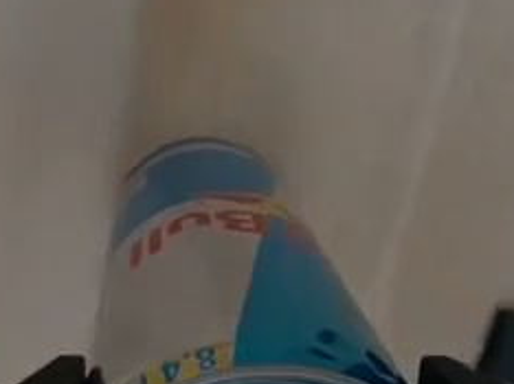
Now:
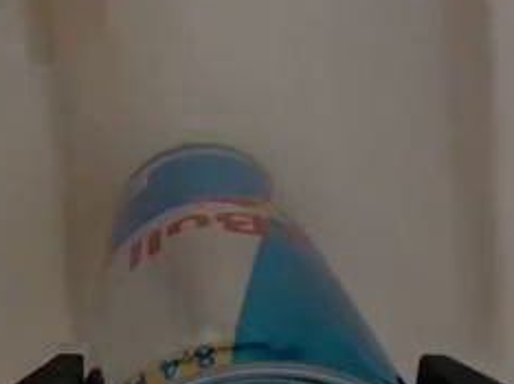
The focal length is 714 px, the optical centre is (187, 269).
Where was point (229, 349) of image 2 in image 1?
moved
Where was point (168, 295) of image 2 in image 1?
moved
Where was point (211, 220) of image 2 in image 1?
moved
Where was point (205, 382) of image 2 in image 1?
moved
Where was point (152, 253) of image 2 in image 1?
moved
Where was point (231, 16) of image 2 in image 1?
out of view
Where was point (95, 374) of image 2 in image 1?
on the gripper
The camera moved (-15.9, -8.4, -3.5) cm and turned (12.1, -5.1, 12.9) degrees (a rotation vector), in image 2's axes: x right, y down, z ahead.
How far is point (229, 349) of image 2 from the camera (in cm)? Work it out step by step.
In image 1: it moved, so can't triangulate
Depth by eye: about 9.3 cm
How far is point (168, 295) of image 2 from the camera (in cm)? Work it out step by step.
In image 1: it moved, so can't triangulate
Depth by eye: about 11.4 cm
